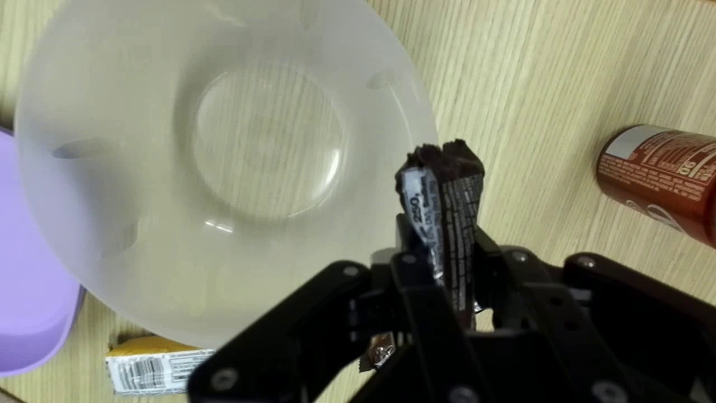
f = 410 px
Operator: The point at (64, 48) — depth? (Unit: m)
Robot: 0.184 m.
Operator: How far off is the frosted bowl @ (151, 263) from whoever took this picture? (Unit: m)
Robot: 0.247 m.
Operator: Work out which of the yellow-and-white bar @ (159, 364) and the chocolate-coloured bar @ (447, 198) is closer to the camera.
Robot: The chocolate-coloured bar.
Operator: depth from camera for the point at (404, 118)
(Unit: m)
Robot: 0.217 m.
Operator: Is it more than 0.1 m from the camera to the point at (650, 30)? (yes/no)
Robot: Yes.
